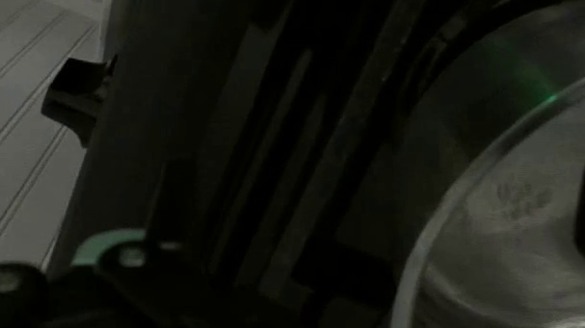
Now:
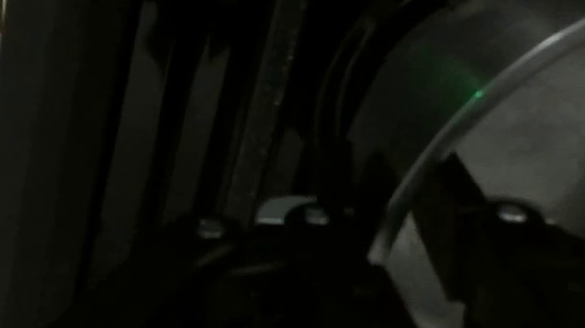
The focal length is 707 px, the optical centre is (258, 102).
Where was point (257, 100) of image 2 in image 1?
[366, 74]
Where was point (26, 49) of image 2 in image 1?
out of view
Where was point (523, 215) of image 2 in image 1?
on the gripper
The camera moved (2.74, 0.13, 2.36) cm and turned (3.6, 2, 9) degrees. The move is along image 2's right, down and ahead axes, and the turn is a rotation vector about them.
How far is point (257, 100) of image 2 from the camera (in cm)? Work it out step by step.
Same point in image 1: (366, 74)
Lens distortion: small
With the camera's turn undone = (366, 74) rotated by (-3.6, -2, -9) degrees = (339, 104)
Disparity in x = 339 - 257 = 82 px
Pixels from centre = 339 - 258 = 81 px
Depth = (focal length * move right - pixels from centre * move ahead) / disparity = (707 * 2.74 - 81 * 2.36) / 82 = (1937.18 - 191.16) / 82 = 1746.02 / 82 = 21.3 cm
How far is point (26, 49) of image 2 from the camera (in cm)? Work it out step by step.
Same point in image 1: out of view, so can't triangulate
Estimated depth ~ 20.3 cm
